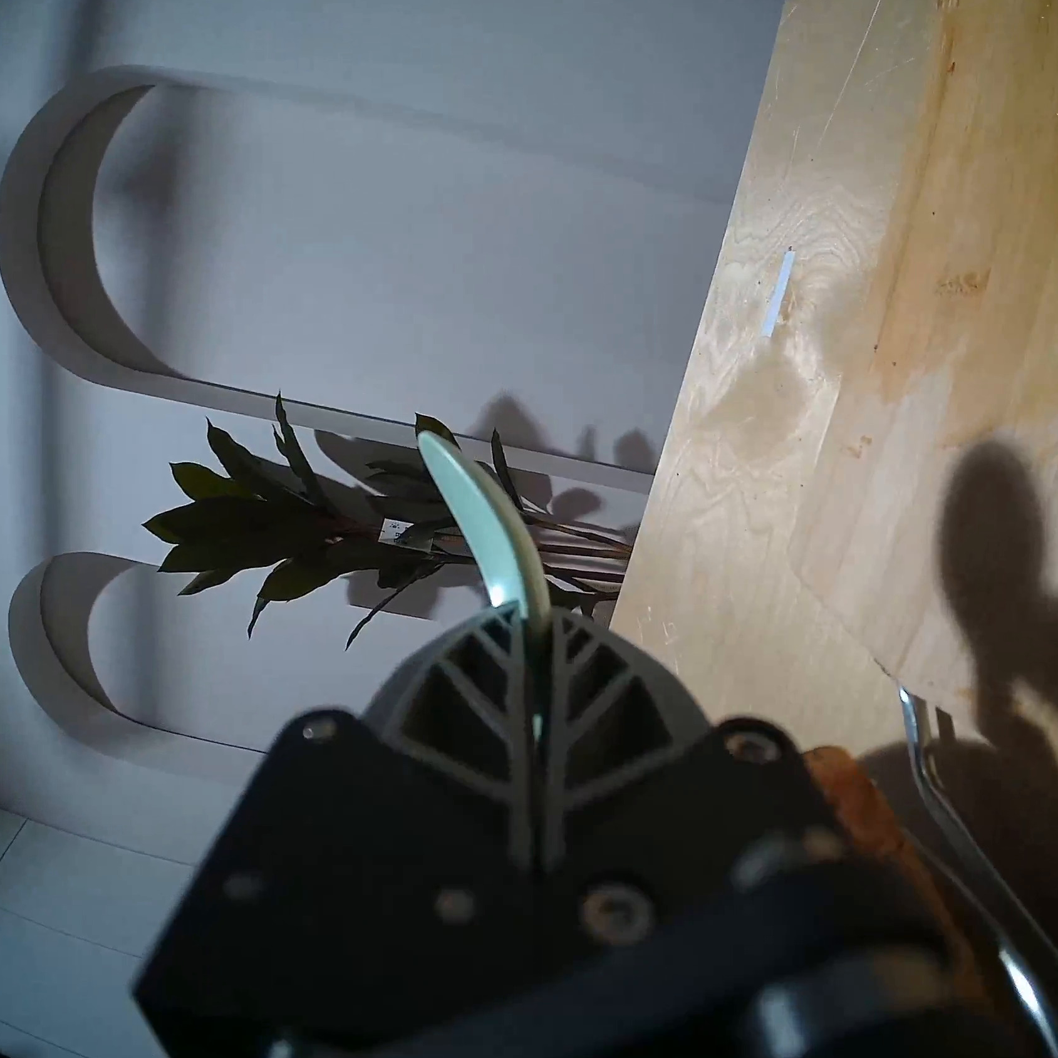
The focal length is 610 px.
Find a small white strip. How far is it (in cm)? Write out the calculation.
Position in the image: (779, 290)
Opposite edges: (765, 337), (792, 249)
Size in the image = √((792 - 765)² + (337 - 249)²) = 92 px
Real size ≈ 4.6 cm
Distance = focal length · real size / size in the image = 610 · 4.6 / 92 = 30.5 cm
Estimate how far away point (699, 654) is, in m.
0.31
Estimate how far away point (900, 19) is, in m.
0.22
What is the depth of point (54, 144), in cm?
142.1
